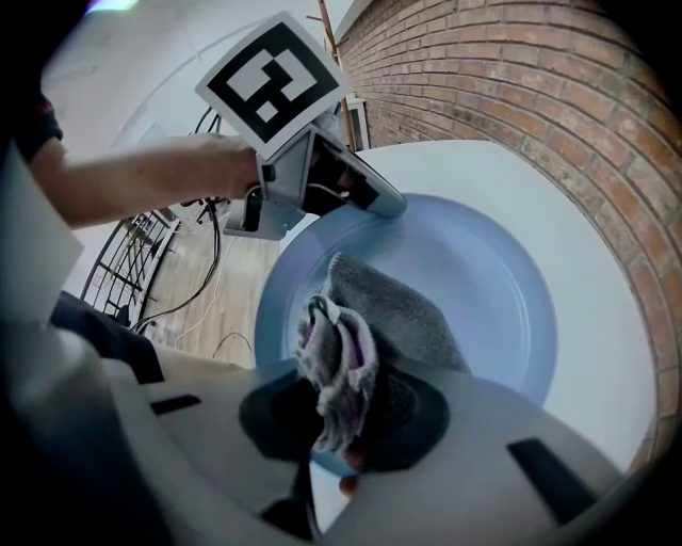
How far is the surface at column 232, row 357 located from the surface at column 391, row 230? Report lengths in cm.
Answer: Around 134.3 centimeters
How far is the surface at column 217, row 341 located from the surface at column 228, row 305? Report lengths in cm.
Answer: Around 30.8 centimeters
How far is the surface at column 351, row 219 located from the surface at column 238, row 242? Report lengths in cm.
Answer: Around 172.7 centimeters
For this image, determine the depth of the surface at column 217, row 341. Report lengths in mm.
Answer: Around 1026 millimeters
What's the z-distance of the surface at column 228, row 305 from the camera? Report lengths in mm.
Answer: Around 1156 millimeters
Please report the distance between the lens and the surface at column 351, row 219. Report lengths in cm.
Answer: Around 16.6 centimeters
